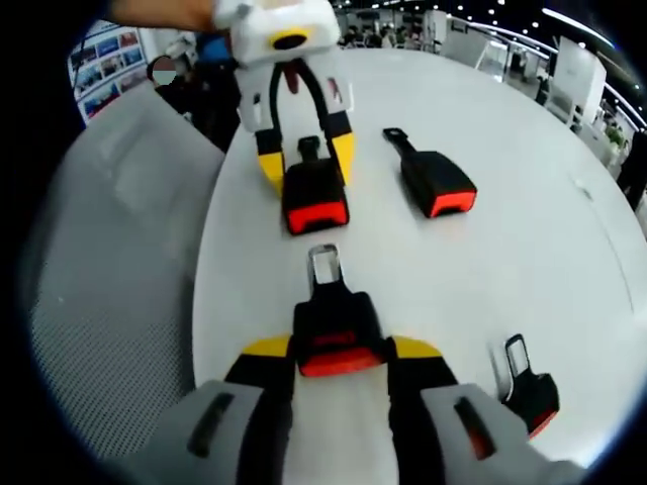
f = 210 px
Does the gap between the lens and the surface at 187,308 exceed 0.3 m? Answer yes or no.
No.
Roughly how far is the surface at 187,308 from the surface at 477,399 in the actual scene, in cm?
Approximately 22.7 cm.
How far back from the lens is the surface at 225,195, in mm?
Approximately 219 mm.
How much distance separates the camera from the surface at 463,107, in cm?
Approximately 31.0 cm.
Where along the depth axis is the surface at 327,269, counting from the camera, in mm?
Approximately 156 mm.
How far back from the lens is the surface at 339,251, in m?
Approximately 0.163 m.
